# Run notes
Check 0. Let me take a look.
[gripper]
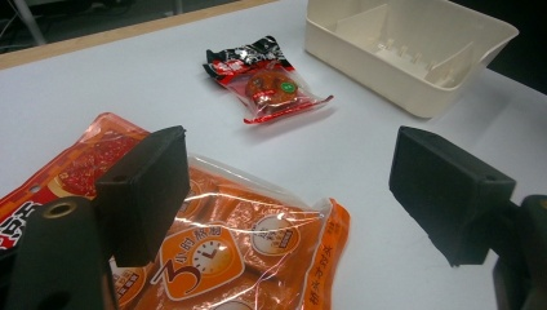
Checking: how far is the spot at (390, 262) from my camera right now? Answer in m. About 0.221 m.
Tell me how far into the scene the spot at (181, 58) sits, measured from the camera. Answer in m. About 0.379 m.
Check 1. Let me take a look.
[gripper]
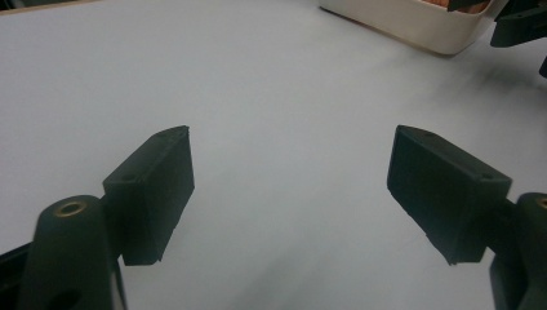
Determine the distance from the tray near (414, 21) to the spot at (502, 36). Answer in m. About 0.140 m.
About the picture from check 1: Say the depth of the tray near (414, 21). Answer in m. About 0.335 m.
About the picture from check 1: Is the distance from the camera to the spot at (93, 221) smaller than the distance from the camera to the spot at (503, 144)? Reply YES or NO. YES.
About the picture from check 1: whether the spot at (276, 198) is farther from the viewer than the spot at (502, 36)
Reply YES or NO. NO.
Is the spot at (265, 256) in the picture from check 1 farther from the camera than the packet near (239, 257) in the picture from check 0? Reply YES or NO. NO.
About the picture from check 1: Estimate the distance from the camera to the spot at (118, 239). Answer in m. About 0.072 m.
